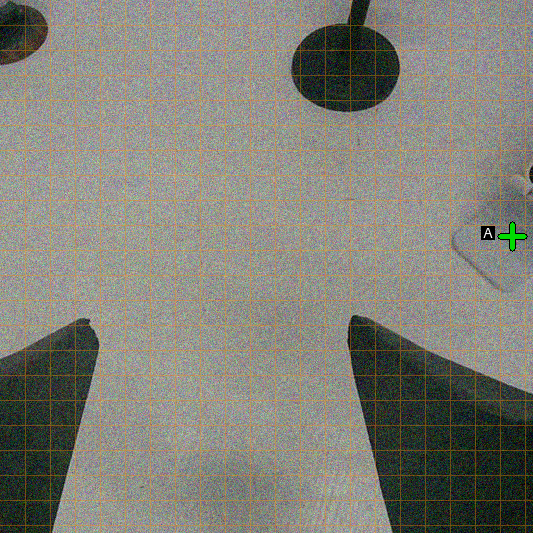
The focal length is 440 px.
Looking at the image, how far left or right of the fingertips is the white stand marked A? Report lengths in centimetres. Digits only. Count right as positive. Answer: 25.0
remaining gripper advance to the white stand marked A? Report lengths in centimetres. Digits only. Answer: 18.6
